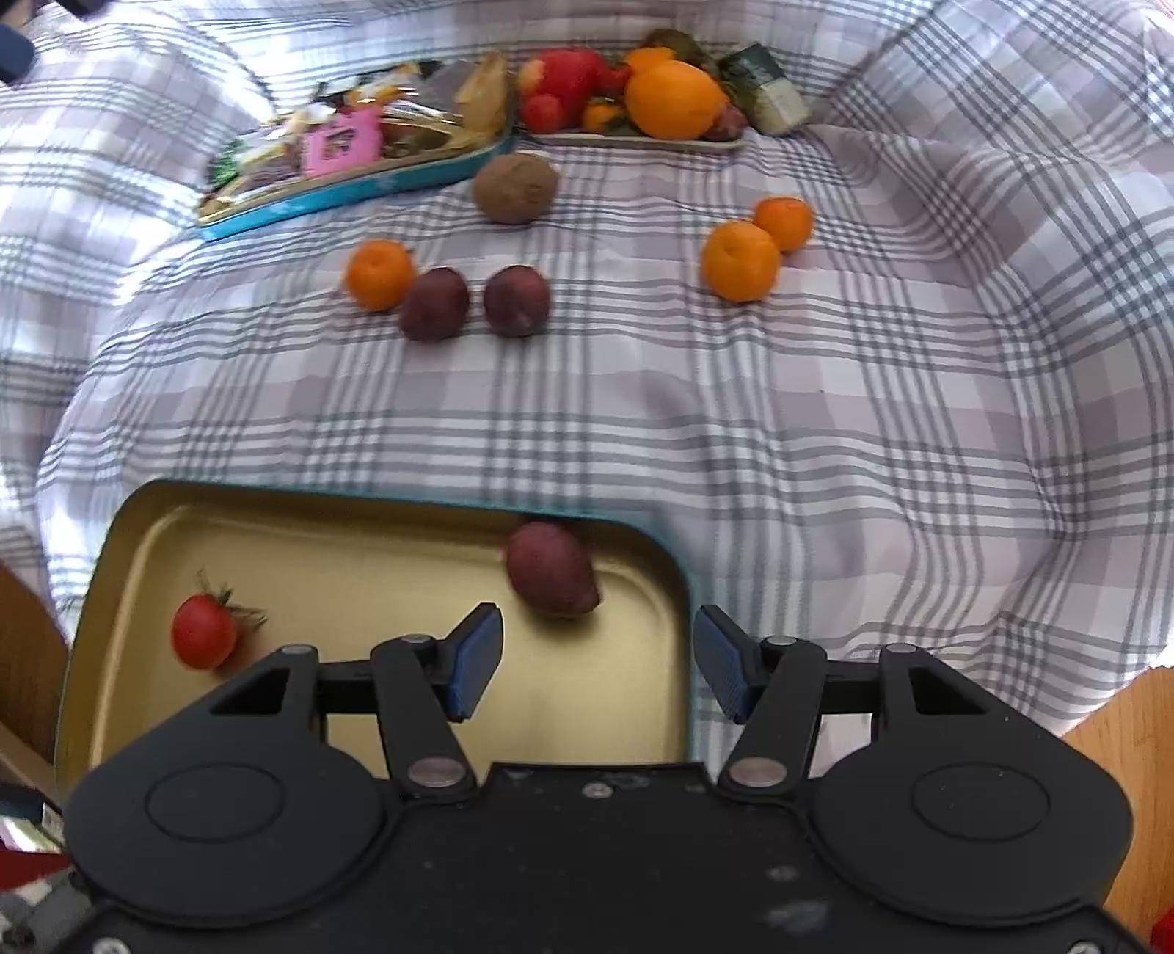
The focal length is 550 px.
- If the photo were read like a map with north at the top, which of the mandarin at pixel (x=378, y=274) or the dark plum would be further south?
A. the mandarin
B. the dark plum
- B
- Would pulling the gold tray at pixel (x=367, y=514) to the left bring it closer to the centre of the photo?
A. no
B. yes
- A
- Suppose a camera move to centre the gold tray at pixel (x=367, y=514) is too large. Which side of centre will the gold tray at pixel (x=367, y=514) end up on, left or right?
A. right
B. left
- A
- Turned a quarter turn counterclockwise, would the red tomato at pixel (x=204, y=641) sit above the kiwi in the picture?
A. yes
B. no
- B
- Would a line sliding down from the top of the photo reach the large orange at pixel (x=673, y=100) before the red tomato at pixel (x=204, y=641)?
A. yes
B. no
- A
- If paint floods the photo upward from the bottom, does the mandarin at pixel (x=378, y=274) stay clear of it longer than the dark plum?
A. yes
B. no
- A
